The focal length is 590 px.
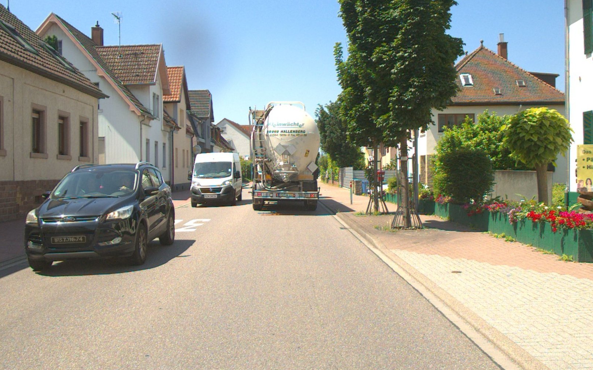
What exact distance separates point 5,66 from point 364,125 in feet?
35.4

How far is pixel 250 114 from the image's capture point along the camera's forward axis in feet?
68.0

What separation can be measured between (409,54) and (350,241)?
413 centimetres

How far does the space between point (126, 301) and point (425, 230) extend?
841 centimetres

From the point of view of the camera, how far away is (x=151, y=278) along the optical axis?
28.2ft

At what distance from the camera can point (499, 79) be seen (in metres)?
43.7

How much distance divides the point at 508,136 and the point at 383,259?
24.1 ft

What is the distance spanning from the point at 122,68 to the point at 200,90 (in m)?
24.8

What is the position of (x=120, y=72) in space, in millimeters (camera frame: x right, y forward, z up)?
(-10686, 35913, 6506)

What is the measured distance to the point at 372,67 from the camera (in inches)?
572

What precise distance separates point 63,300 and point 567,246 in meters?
7.55

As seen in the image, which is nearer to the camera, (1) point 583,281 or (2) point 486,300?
(2) point 486,300

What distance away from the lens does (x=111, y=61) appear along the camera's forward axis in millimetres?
36605

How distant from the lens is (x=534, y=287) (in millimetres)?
7453

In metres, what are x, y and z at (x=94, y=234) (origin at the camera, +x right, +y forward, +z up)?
(-3.22, 9.50, -0.75)

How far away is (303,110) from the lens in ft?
68.6

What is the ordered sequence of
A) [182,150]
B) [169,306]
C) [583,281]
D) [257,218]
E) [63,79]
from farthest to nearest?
[182,150] → [63,79] → [257,218] → [583,281] → [169,306]

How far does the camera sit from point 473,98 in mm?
42229

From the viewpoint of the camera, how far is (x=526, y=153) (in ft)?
51.8

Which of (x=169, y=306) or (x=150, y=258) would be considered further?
(x=150, y=258)

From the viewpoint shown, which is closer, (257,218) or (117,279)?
(117,279)

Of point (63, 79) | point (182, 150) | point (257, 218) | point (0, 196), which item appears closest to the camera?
point (0, 196)

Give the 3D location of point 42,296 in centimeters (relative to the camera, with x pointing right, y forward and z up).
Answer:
(-325, 764, -136)
